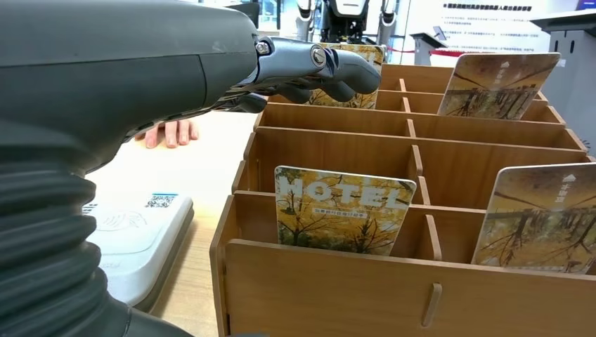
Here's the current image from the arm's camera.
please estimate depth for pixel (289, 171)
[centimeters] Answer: 12.4
